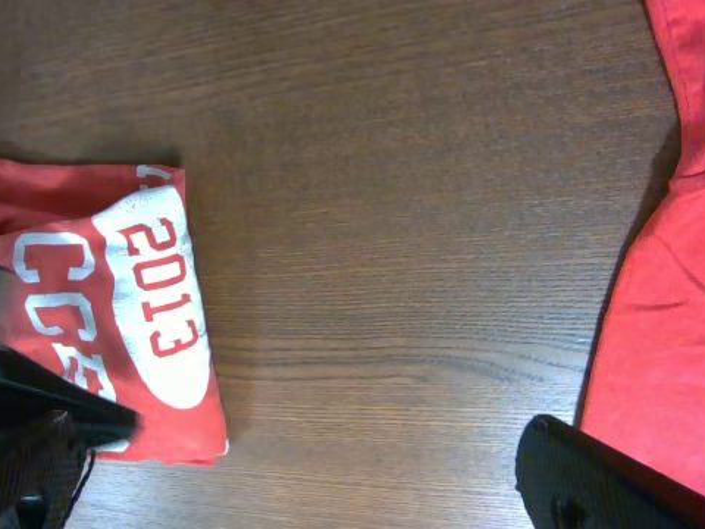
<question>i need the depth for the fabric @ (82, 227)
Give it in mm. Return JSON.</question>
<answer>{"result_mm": 253}</answer>
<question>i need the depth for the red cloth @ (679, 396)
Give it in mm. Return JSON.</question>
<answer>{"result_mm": 242}</answer>
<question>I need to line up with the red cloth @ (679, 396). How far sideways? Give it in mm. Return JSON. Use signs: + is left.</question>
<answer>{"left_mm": -195}</answer>
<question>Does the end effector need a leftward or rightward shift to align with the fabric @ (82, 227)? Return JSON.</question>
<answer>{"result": "left"}</answer>
